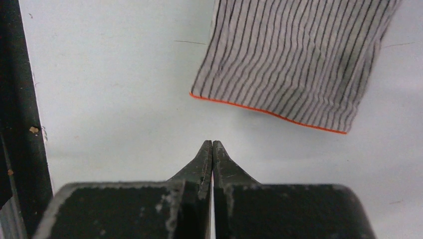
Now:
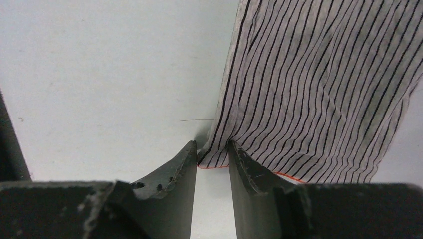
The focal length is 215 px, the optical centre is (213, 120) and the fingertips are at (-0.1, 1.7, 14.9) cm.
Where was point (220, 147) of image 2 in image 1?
[213, 70]
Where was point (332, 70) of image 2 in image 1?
[311, 12]
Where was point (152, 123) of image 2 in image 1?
[150, 38]
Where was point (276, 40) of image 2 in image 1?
out of view
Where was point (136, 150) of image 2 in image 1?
[134, 64]
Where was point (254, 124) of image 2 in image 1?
[243, 48]
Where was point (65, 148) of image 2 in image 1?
[69, 52]
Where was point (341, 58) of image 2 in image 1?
[319, 1]
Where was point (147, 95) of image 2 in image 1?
[148, 10]
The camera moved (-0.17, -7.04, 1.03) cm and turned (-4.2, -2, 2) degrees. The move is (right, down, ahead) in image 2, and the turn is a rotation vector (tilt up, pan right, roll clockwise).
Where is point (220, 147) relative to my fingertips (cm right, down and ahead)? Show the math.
In image 1: (213, 70)
Lens distortion: small
Without the rotation = (213, 70) rotated by (4.2, 2, -2) degrees = (219, 53)
Disparity in y = 53 - 147 = -94 px
Pixels from centre = 53 - 120 = -67 px
Depth = (focal length × move down - pixels from centre × move ahead) / disparity = (215 × (-7.04) - (-67) × 1.03) / (-94) = (-1513.6 - (-69.01)) / (-94) = -1444.59 / (-94) = 15.4 cm
Right of the camera = (x - centre x) × depth / focal length = (220 - 213) × 15.4 / 215 = 0.5 cm
Down from the camera = (y - centre y) × depth / focal length = (147 - 120) × 15.4 / 215 = 1.9 cm
Offset = (right, down, depth) - fingertips = (0.5, 1.9, 15.4) - (-0.1, 1.7, 14.9) = (0.6, 0.2, 0.5) cm
Would the fingertips close on that exact spot? yes
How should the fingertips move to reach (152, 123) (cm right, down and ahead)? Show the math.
In image 1: (150, 38)
Lens distortion: small
Without the rotation = (150, 38) rotated by (4.2, 2, -2) degrees = (153, 23)
Disparity in y = 23 - 123 = -100 px
Pixels from centre = 23 - 120 = -97 px
Depth = (focal length × move down - pixels from centre × move ahead) / disparity = (215 × (-7.04) - (-97) × 1.03) / (-100) = (-1513.6 - (-99.91)) / (-100) = -1413.69 / (-100) = 14.1 cm
Right of the camera = (x - centre x) × depth / focal length = (152 - 213) × 14.1 / 215 = -4.0 cm
Down from the camera = (y - centre y) × depth / focal length = (123 - 120) × 14.1 / 215 = 0.2 cm
Offset = (right, down, depth) - fingertips = (-4.0, 0.2, 14.1) - (-0.1, 1.7, 14.9) = (-3.9, -1.5, -0.8) cm
Would the fingertips close on that exact spot? maybe
